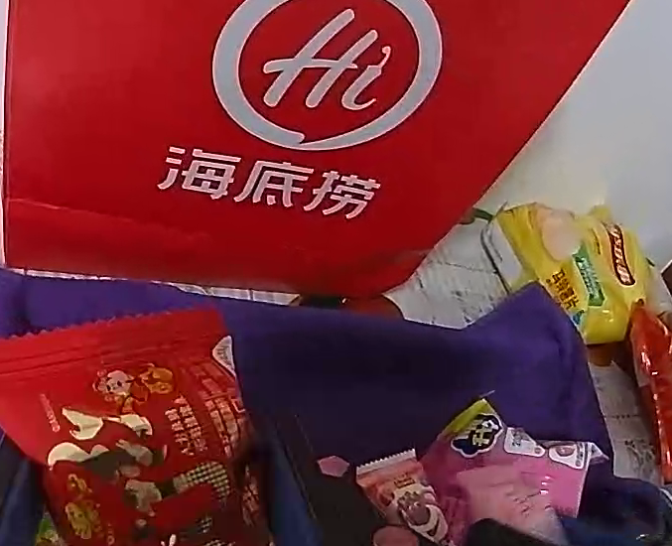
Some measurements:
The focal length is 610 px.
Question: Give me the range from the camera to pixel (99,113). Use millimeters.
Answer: 207 millimeters

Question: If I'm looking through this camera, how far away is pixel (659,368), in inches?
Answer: 15.9 inches

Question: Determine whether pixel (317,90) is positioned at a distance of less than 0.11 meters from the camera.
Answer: nope

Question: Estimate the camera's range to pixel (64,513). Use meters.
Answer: 0.088 meters

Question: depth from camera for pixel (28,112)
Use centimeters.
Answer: 20.0 centimeters

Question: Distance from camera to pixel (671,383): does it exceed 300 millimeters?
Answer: yep

